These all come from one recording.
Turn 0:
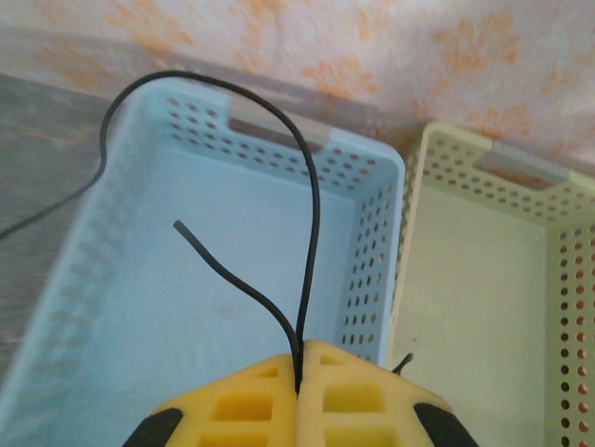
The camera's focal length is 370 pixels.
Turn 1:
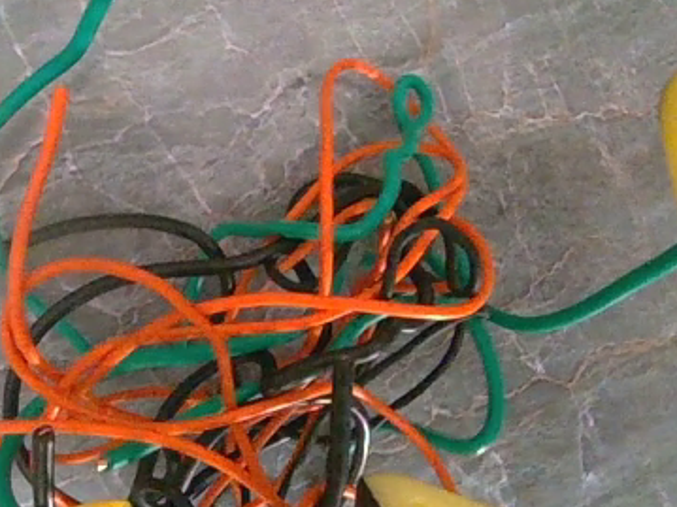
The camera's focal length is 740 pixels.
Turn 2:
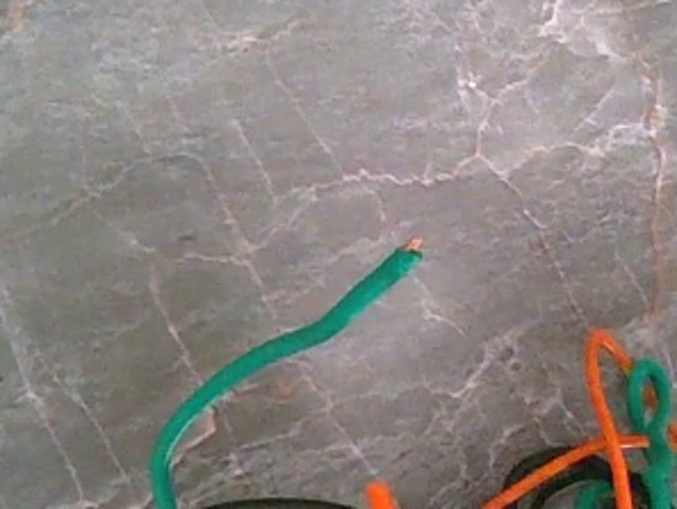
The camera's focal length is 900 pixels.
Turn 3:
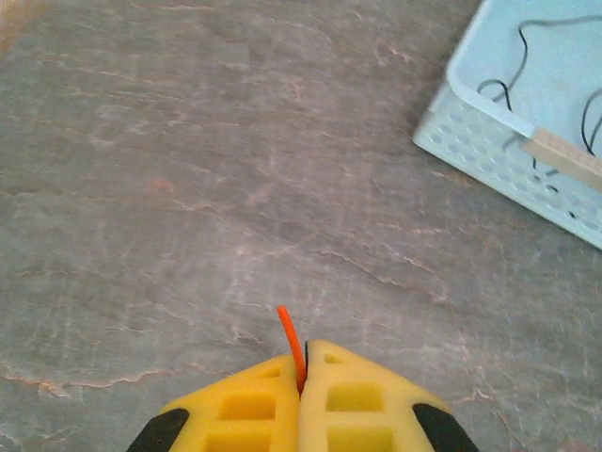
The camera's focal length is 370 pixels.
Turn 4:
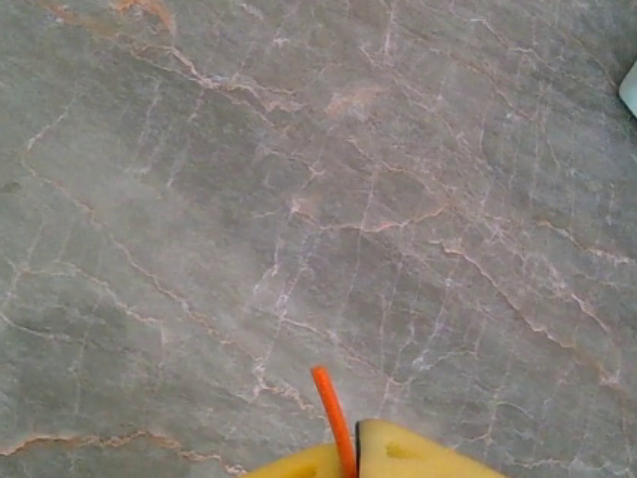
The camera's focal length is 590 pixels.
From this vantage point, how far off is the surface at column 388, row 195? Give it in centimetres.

Approximately 21.0 cm.

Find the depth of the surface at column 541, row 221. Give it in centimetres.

Maybe 23.6 cm.

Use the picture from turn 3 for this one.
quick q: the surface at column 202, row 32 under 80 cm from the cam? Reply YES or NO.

YES

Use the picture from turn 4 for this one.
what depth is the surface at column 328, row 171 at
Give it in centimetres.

Roughly 20.3 cm.

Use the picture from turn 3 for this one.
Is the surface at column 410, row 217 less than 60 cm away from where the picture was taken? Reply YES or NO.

YES

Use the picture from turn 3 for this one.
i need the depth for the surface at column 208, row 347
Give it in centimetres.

It's roughly 24.8 cm from the lens.

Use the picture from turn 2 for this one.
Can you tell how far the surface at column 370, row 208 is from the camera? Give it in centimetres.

I'd say 14.1 cm.

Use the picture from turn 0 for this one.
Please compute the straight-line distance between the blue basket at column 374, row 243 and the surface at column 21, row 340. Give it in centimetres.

Approximately 27.7 cm.

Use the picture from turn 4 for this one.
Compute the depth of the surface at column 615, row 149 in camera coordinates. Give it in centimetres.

Roughly 25.9 cm.

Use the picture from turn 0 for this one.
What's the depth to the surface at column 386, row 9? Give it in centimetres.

It's about 22.8 cm away.

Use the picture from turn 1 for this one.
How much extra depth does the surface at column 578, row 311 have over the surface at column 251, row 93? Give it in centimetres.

It's 2.7 cm farther away.

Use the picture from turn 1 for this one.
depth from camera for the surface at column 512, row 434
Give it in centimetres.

Roughly 17.5 cm.

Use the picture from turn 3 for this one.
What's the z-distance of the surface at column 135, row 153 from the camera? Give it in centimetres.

That's 28.4 cm.

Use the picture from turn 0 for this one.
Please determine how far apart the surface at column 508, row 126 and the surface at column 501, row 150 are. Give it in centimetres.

Looks like 2.0 cm.

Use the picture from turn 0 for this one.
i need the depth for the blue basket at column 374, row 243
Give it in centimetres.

I'd estimate 30.5 cm.

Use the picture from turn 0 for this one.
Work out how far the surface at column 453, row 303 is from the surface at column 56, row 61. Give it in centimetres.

Around 41.2 cm.

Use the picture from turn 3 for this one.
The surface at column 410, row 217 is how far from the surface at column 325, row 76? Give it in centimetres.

~14.2 cm

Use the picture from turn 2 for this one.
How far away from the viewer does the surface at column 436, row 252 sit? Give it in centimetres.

Around 14.4 cm.

